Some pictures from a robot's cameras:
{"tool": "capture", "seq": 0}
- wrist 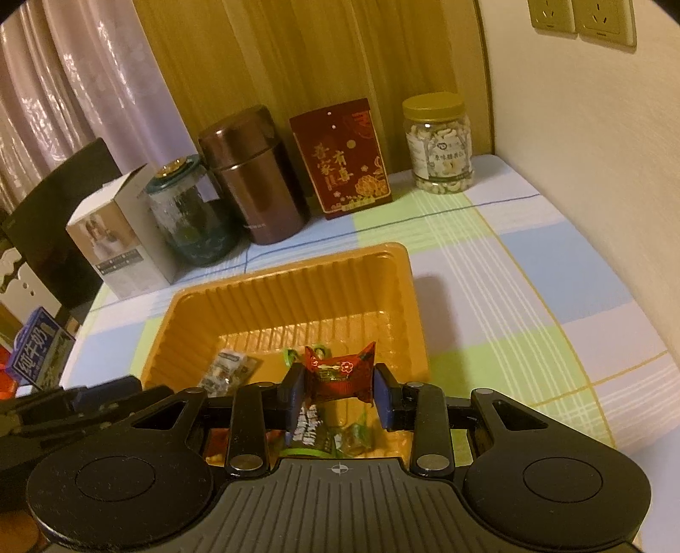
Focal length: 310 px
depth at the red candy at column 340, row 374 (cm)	13.3
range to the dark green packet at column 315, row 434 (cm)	23.4
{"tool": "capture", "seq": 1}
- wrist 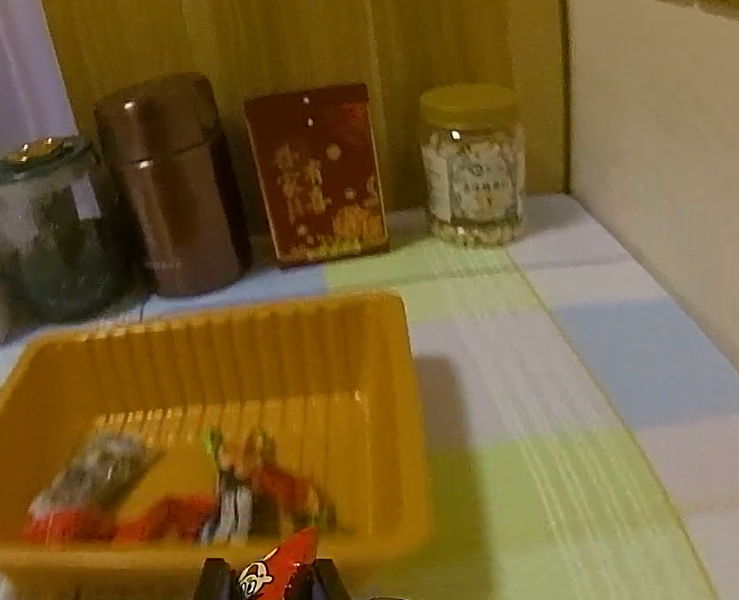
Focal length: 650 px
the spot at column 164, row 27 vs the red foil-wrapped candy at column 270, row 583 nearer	red foil-wrapped candy at column 270, row 583
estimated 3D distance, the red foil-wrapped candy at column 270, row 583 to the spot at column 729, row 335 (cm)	44.9
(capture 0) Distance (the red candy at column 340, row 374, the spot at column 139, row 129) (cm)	149.5
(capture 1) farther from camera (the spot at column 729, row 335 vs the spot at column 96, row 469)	spot at column 729, row 335
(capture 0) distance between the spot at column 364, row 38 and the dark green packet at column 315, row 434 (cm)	50.5
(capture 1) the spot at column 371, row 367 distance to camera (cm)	43.5
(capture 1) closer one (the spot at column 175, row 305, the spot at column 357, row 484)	spot at column 357, row 484
